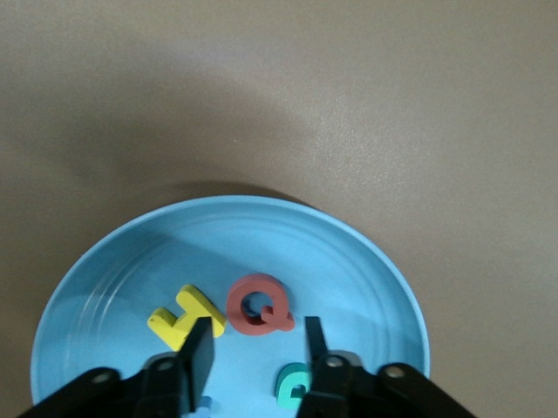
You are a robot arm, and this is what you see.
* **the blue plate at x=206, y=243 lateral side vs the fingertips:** left
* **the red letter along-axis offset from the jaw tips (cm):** 1
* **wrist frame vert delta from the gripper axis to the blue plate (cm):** up: 4
